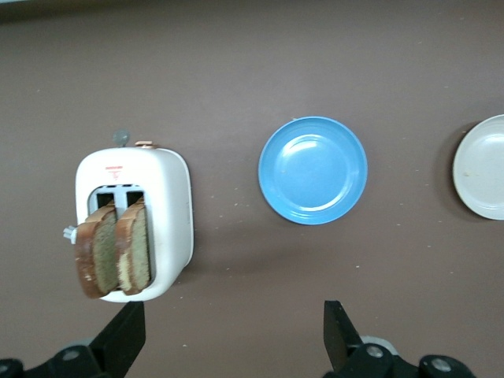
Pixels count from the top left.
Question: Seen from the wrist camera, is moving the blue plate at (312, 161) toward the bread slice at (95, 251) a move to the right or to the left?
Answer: left

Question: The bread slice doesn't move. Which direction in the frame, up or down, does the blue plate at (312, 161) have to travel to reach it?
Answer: down

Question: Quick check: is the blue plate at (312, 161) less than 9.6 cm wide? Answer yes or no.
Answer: No

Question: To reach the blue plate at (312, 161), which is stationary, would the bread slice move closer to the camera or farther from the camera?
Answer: farther

